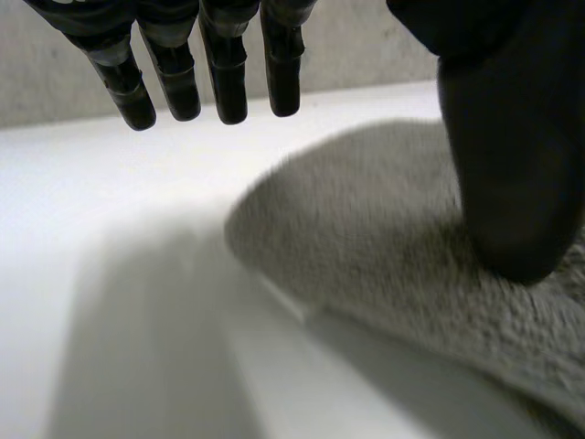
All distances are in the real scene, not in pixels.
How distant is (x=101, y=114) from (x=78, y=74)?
6.6 centimetres

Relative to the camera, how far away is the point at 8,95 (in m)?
0.530

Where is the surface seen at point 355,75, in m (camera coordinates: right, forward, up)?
(0.133, 0.771, 0.317)

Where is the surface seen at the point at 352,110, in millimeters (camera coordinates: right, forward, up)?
(97, 593, 186)

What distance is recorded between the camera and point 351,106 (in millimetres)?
622

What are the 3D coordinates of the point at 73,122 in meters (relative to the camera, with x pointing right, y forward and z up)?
(-0.354, 0.573, 0.162)

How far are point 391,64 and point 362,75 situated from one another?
8.0 centimetres

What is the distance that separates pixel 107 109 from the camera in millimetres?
591

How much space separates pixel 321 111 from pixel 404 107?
0.153m

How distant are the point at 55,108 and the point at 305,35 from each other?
1.497 feet

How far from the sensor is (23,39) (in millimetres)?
512

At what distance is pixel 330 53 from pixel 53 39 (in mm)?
480

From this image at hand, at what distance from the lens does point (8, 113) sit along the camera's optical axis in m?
0.538

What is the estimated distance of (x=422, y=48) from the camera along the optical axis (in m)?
0.822

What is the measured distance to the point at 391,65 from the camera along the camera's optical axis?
0.801m

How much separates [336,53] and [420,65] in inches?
9.17

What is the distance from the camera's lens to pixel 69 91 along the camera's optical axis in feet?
1.837

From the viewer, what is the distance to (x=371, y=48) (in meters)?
0.762
